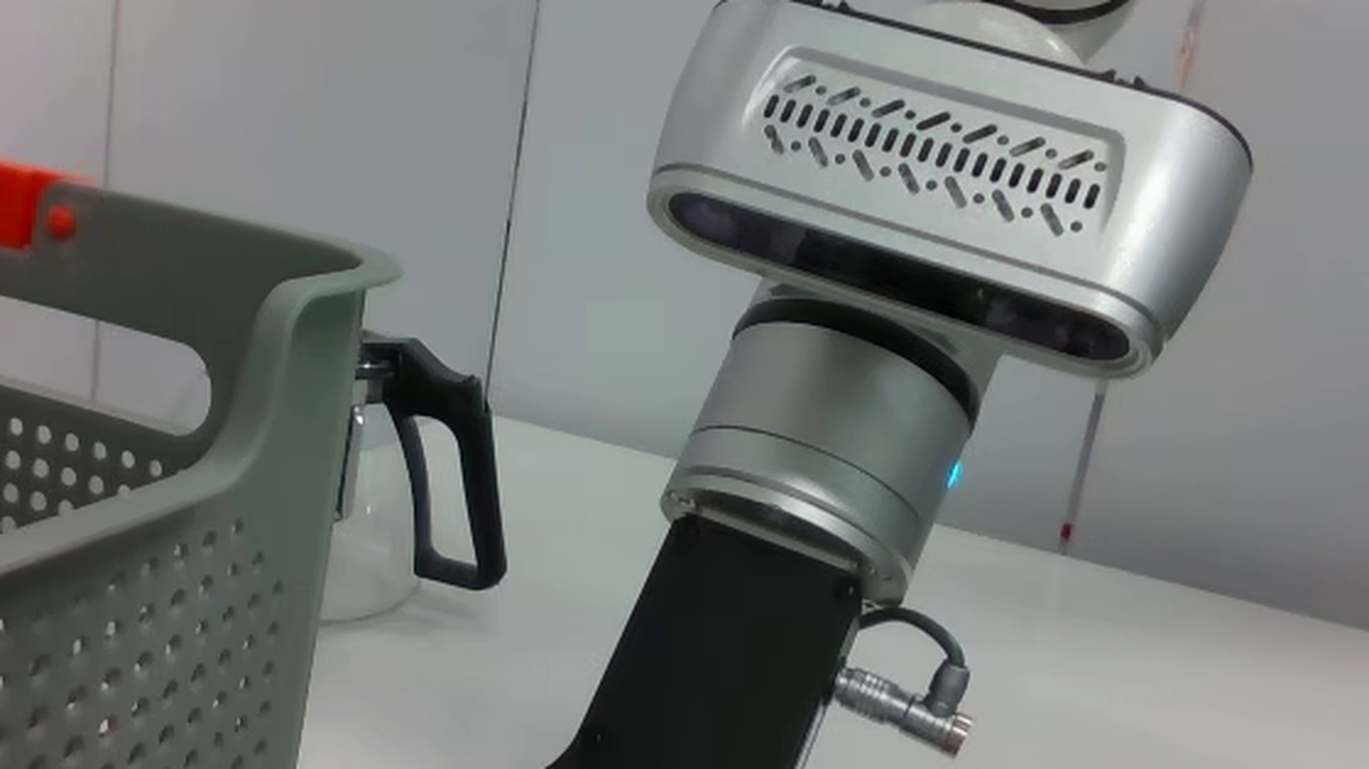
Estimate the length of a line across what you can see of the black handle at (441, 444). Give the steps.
True span ≈ 11.2 cm
Edge pixels: (417, 340), (476, 588)
Span in pixels = √((476 - 417)² + (588 - 340)²) = 255 px
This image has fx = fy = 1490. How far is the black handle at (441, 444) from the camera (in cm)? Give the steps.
Depth = focal length × true span / span in pixels = 1490 × 11.2 / 255 = 65.4 cm
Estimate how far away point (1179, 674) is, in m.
0.728
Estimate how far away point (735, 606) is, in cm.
29.7
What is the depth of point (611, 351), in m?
1.008
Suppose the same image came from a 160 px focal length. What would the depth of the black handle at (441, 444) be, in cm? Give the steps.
Depth = focal length × true span / span in pixels = 160 × 11.2 / 255 = 7.0 cm
